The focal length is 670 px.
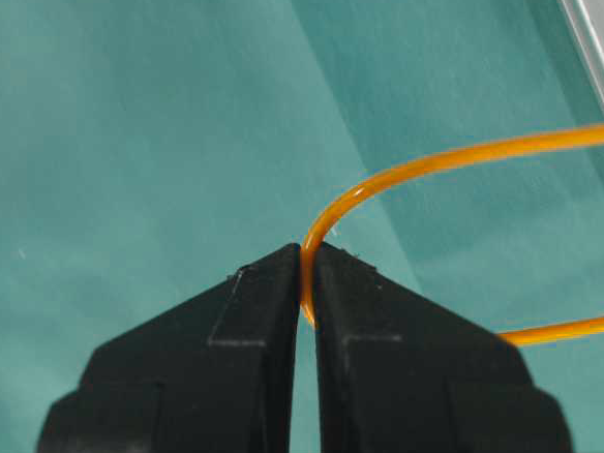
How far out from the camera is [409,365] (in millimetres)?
79

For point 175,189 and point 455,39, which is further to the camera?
point 175,189

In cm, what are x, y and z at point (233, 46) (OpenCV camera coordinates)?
(-2.8, -7.3, 27.2)

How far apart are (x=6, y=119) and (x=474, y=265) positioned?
0.215m

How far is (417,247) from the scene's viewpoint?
27.8 cm

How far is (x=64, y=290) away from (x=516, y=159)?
0.212 meters

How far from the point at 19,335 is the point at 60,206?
2.89 inches

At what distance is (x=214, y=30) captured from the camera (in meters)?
0.272

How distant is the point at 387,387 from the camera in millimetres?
75

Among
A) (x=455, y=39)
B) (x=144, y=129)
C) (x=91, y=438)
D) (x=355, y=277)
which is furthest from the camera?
(x=144, y=129)

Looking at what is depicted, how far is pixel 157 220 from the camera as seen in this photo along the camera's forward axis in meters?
0.299

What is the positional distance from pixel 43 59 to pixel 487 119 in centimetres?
18.9

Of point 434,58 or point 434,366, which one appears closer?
point 434,366

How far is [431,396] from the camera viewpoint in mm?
74

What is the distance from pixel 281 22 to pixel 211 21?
29 mm

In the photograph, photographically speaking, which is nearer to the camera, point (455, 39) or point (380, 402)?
point (380, 402)

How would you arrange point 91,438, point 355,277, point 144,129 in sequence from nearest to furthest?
point 91,438 → point 355,277 → point 144,129

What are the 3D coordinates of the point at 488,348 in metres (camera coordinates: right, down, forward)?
(0.023, 0.015, 0.082)

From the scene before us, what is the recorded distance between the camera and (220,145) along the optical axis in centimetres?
28.4

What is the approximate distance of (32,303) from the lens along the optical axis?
325 mm

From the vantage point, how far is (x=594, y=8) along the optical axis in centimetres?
22.3

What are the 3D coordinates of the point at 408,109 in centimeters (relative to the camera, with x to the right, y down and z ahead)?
(4.2, -4.6, 26.5)

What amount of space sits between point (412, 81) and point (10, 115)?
0.585 ft
